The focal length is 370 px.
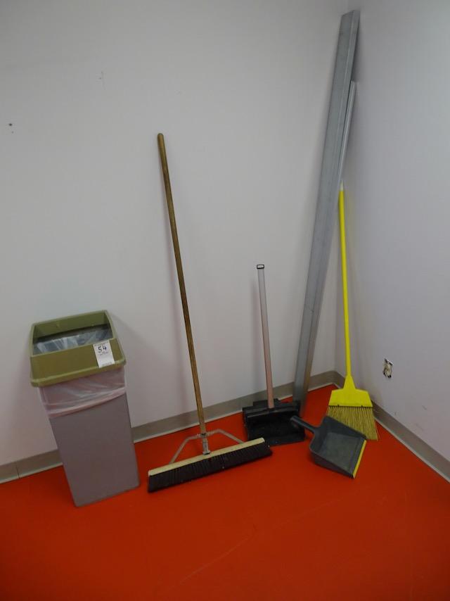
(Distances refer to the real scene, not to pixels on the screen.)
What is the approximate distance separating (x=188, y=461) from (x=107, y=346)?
0.73 m

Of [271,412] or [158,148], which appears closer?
[158,148]

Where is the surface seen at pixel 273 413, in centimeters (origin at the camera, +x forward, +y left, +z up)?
(197, -26, -60)

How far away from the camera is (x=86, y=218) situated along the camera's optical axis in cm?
157

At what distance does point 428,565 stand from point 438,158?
1497 mm

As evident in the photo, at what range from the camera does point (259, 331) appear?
2.08 metres

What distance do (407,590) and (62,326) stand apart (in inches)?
65.0

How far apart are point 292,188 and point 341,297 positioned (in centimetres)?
71

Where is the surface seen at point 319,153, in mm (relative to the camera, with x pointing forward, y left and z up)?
(1834, -468, 729)

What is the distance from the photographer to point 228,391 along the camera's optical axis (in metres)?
2.14

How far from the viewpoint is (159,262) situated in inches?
68.7

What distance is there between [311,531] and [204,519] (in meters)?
0.44

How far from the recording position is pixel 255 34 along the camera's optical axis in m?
1.55

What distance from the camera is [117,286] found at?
1.71 m

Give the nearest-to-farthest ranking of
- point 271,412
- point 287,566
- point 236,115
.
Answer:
point 287,566 → point 236,115 → point 271,412

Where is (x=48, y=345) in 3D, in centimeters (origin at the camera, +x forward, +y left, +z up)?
(160, 76, -19)

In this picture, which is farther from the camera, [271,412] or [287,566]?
[271,412]

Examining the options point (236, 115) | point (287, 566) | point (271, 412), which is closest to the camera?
point (287, 566)

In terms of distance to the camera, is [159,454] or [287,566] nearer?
[287,566]

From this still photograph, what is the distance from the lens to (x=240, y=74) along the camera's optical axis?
5.22 ft

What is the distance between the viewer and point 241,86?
1607mm

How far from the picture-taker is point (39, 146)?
1.42 meters

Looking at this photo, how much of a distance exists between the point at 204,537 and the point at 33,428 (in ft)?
3.12
